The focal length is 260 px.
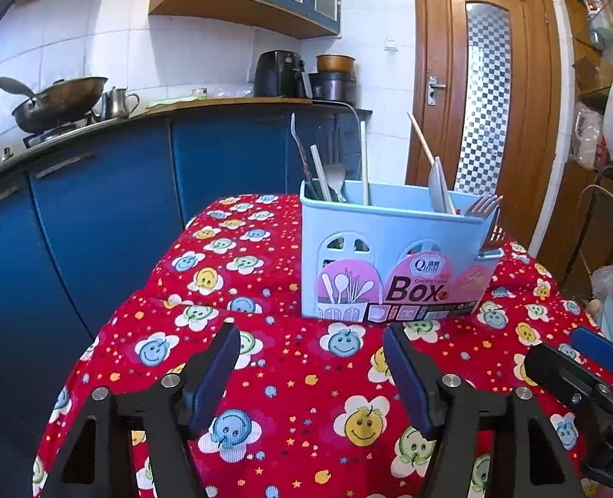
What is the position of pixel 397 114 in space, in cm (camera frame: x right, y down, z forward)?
(52.9, -79.7, 134.2)

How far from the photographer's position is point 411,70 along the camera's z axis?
46.08 inches

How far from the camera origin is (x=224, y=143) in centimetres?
71.3

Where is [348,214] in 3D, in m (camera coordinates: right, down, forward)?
(0.029, -0.024, 0.179)

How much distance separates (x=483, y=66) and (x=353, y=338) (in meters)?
1.59

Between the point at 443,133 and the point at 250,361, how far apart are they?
4.999ft

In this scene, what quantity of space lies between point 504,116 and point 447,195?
1.40 m

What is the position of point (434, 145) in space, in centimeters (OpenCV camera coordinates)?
(72.5, -59.9, 129.9)

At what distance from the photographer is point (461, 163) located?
4.131ft

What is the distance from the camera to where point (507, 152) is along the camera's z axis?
1.06m

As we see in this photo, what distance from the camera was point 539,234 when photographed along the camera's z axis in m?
1.06

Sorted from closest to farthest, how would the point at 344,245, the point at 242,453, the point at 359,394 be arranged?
1. the point at 242,453
2. the point at 359,394
3. the point at 344,245

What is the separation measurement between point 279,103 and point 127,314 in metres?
0.85

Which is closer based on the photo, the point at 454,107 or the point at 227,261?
the point at 227,261

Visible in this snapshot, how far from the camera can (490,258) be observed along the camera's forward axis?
194 mm

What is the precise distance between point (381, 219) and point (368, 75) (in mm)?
1573

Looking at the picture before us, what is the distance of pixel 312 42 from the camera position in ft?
4.55

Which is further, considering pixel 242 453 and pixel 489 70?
pixel 489 70

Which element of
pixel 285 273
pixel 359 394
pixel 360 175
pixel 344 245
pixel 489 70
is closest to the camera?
pixel 359 394

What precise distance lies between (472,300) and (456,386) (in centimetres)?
19.5

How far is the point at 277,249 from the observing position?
0.33 meters

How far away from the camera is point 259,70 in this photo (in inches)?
42.14

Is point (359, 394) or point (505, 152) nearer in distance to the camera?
point (359, 394)
